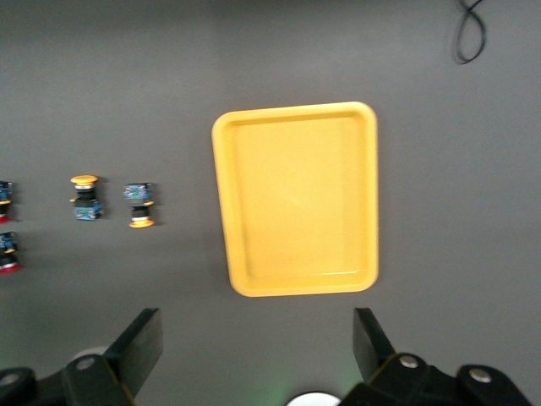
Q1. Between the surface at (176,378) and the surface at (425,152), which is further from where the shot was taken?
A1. Looking at the surface at (425,152) and the surface at (176,378), the one further back is the surface at (176,378).

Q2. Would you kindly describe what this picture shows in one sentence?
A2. A yellow tray lies on a grey surface with several small colourful devices to its left, a dark cable at the top right and black gripper fingers along the bottom edge.

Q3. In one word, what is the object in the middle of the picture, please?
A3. Tray

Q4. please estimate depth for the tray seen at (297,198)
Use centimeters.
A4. From where the picture was taken, the tray seen at (297,198) is about 58.7 centimeters away.

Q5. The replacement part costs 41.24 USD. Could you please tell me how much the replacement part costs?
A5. The replacement part costs 41.24 USD.

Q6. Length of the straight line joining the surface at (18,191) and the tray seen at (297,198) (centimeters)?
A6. Going straight from the surface at (18,191) to the tray seen at (297,198) covers 53.2 centimeters.

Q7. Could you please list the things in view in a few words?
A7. Tray, small devices, cable, gripper fingers, white disc

